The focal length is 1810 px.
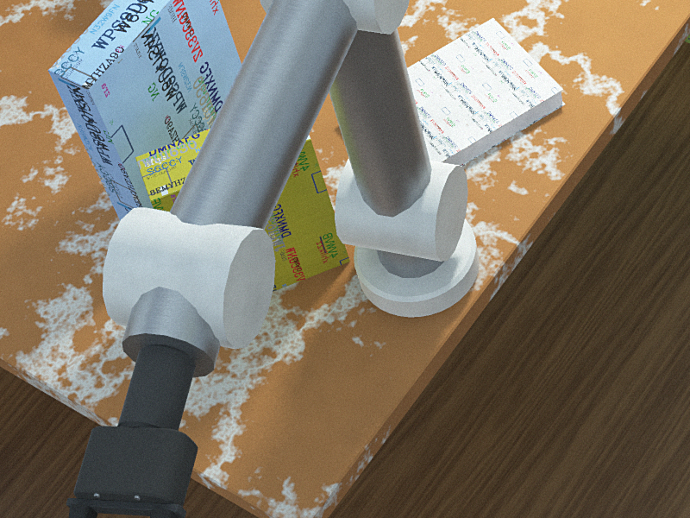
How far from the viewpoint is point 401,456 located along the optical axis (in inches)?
97.71

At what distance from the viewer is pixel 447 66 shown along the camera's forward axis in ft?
6.499

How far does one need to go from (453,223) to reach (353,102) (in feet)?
0.727

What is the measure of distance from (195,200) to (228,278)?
81 millimetres

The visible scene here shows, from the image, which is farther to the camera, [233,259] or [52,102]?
[52,102]

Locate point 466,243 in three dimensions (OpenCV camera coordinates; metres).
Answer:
(0.122, -0.015, 1.824)

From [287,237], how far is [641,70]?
443 mm

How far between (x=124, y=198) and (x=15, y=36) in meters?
0.405

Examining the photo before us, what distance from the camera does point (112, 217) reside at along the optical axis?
6.494 feet

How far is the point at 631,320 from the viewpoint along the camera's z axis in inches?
99.96

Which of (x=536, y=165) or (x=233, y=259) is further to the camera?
(x=536, y=165)

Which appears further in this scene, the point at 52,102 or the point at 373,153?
the point at 52,102

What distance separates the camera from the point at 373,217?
173.8 centimetres

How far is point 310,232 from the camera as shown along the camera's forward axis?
1.826 m

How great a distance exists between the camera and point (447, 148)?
1.914 meters

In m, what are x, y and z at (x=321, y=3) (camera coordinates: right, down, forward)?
(-0.019, -0.207, 1.462)

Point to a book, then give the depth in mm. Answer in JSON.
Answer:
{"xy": [479, 94], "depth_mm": 1949}

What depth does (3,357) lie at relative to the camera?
74.61 inches
